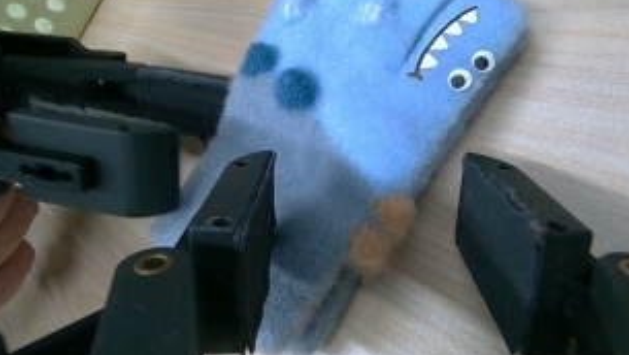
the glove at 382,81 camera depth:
11.8 cm
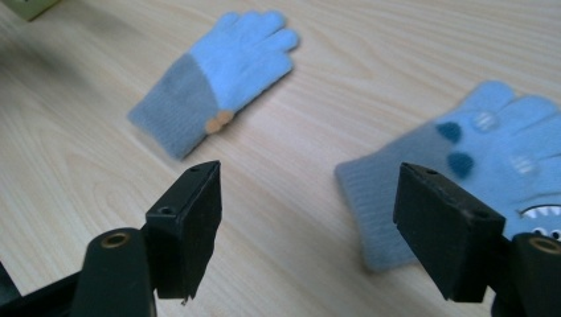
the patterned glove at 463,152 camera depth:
14.4 cm
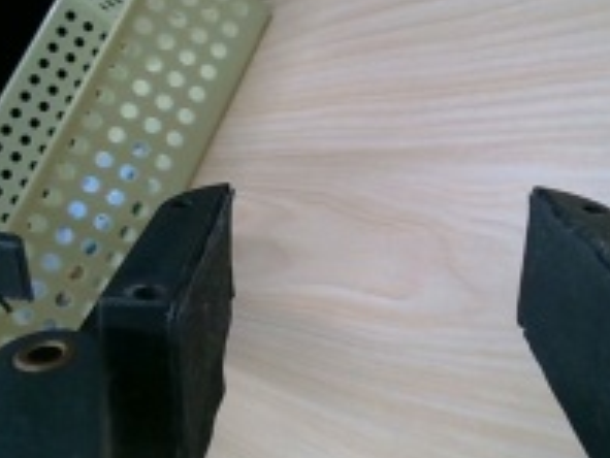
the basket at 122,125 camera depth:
36.2 cm
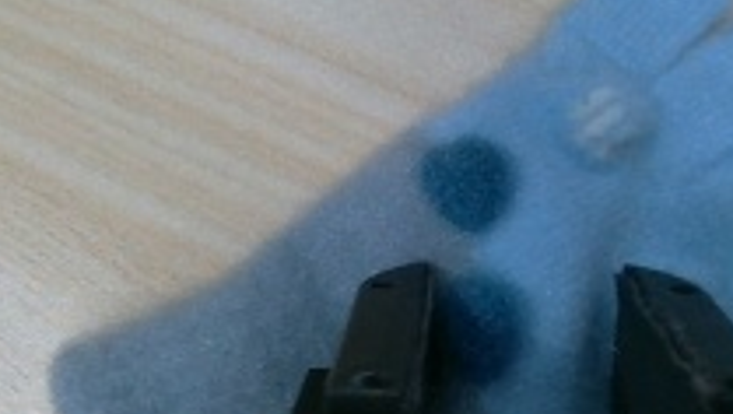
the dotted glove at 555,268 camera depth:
9.0 cm
